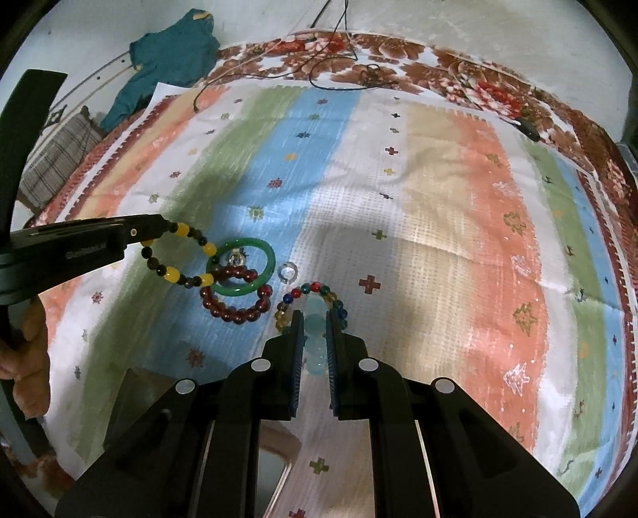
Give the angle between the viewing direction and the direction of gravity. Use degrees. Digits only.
29
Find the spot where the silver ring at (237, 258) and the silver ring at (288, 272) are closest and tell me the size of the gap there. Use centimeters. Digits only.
4.0
